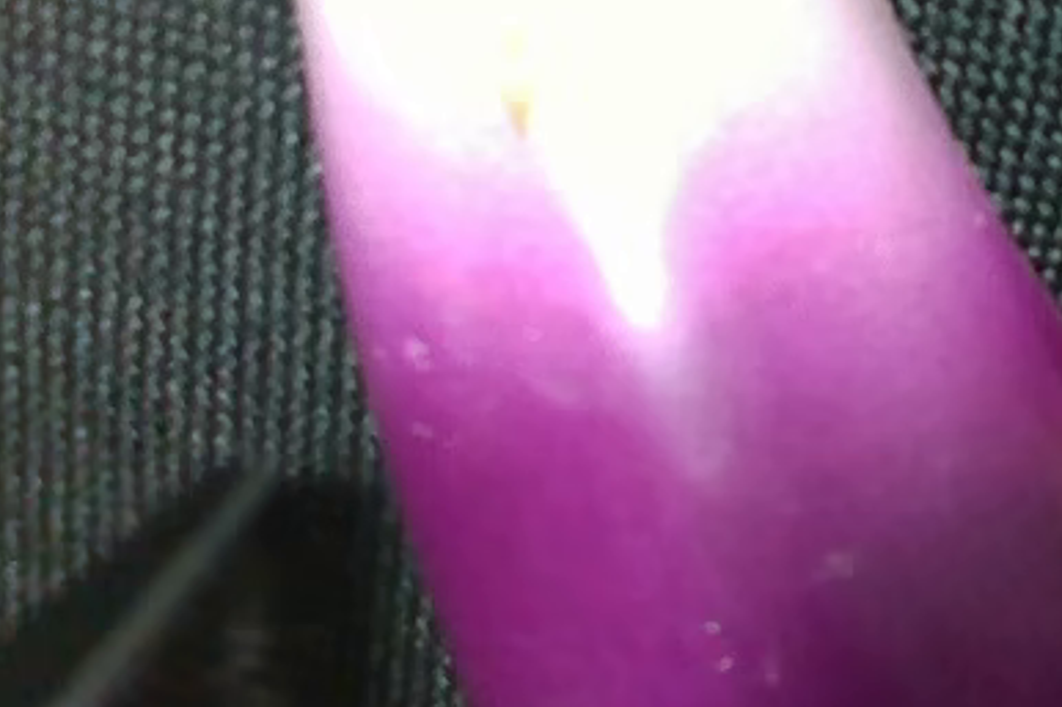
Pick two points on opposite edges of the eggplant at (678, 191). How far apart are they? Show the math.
Real size ≈ 3.6 cm
Opposite edges: (357, 339), (923, 80)
Size in the image = √((923 - 357)² + (339 - 80)²) = 622 px
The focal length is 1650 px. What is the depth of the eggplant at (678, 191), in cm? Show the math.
Depth = focal length × real size / size in the image = 1650 × 3.6 / 622 = 9.5 cm
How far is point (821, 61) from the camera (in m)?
0.09
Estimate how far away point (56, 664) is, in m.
0.10
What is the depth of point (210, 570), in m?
0.11
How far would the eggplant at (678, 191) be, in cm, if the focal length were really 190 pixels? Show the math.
Depth = focal length × real size / size in the image = 190 × 3.6 / 622 = 1.1 cm
